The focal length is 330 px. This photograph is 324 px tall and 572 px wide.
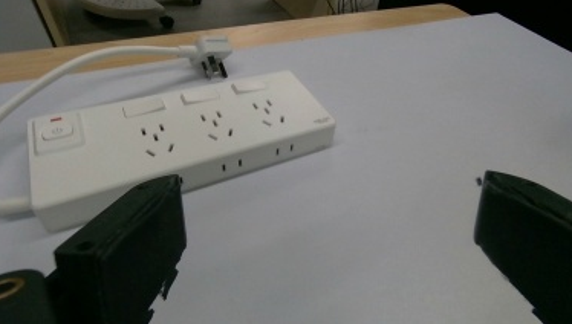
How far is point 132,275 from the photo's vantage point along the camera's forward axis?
0.067 meters

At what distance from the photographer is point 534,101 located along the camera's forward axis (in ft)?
1.256

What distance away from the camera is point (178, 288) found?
0.626 feet

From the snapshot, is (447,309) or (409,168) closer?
(447,309)

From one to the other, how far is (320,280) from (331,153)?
0.114 metres

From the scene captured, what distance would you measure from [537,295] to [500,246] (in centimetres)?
1.3

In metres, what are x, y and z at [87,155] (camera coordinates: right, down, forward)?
(-0.131, -0.005, 0.221)

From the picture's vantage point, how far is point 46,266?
19.1 cm

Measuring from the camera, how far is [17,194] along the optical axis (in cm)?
22.3

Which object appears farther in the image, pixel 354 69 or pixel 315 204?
pixel 354 69

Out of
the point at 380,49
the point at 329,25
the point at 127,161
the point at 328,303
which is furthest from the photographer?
the point at 329,25

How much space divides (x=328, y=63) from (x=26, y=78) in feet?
1.048

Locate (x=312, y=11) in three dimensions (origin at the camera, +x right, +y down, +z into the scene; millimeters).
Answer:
(148, -826, 1819)

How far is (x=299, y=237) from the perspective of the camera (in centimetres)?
22.2

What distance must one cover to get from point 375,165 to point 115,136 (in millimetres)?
201

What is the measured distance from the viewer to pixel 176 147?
9.24 inches

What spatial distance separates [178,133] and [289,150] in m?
0.085

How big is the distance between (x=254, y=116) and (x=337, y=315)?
0.516 ft

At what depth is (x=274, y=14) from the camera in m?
2.036

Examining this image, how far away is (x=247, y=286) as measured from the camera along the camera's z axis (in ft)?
0.641

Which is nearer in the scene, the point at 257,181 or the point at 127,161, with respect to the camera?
the point at 127,161

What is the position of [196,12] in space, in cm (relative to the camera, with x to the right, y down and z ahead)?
(-51.7, -86.5, 193.8)

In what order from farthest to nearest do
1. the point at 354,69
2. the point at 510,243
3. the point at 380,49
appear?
1. the point at 380,49
2. the point at 354,69
3. the point at 510,243
